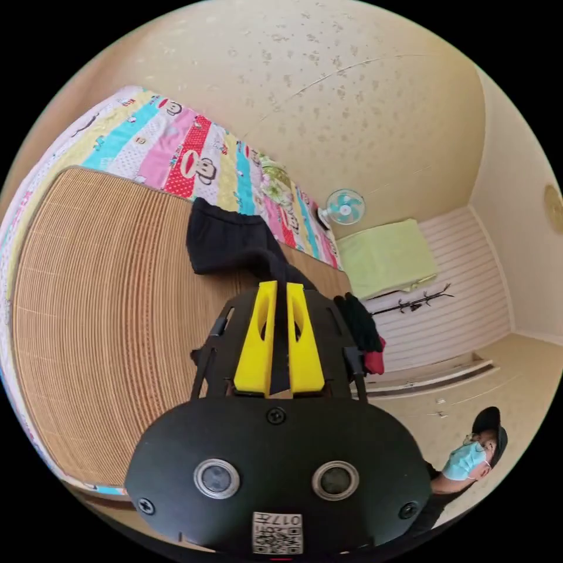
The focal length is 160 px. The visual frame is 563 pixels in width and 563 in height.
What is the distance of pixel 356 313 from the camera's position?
0.92m

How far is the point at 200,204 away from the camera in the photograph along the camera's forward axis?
44.8 cm

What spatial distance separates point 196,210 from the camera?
436 mm

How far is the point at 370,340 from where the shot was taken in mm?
871

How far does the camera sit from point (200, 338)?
1.184 ft

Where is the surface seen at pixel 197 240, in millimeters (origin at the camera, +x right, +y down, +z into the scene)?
(-251, -134, 422)

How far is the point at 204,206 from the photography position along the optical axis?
1.506 ft

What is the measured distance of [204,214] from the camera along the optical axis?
45.9 cm

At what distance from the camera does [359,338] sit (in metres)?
0.86

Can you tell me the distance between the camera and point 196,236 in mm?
423
